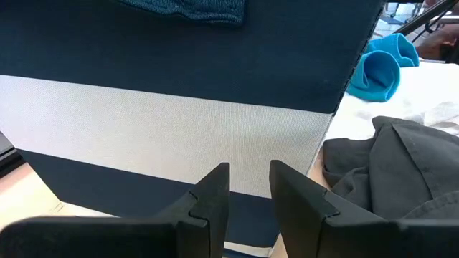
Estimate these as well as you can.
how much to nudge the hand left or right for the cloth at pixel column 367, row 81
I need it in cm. I'd say 21.1 cm to the right.
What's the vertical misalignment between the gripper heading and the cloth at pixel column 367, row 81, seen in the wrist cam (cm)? 0.4 cm up.
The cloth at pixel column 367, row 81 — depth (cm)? Close to 37.6 cm.
